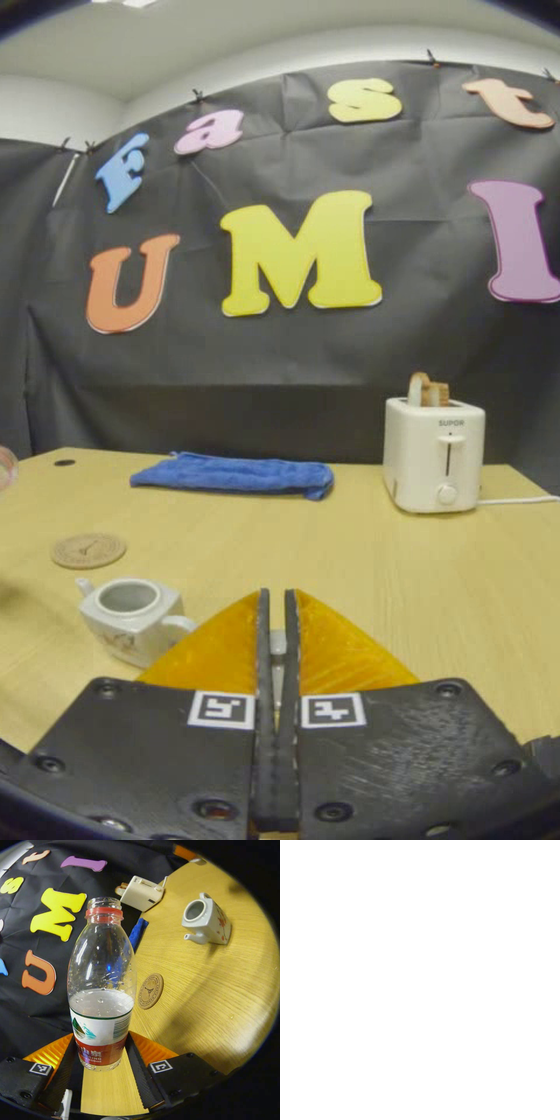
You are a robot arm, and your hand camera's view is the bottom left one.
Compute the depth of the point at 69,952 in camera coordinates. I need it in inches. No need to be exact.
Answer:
Approximately 23 inches
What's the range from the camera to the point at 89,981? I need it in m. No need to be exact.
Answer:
Approximately 0.08 meters
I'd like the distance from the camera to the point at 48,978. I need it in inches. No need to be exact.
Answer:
Approximately 24 inches
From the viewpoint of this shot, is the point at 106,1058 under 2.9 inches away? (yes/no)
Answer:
No
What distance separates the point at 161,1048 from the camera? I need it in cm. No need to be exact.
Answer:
Approximately 10 centimeters
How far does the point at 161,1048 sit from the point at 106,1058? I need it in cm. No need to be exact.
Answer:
Approximately 6 centimeters
